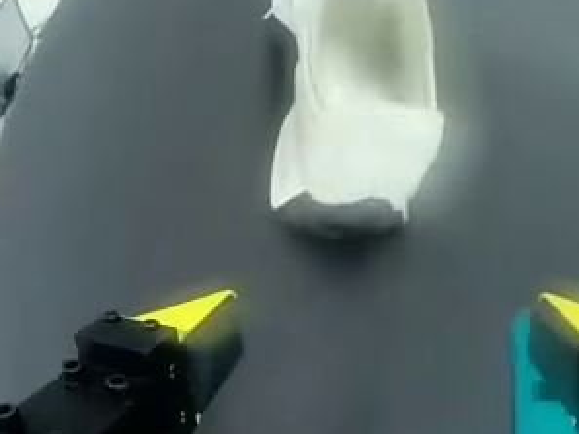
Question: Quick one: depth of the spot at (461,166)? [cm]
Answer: 29.4 centimetres

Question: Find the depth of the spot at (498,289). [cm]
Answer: 26.8 centimetres

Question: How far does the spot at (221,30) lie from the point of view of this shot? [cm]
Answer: 30.5 centimetres

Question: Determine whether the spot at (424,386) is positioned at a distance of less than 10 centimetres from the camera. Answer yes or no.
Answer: No

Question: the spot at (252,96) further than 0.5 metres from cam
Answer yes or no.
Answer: No

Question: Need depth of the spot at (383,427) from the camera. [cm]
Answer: 23.6 centimetres

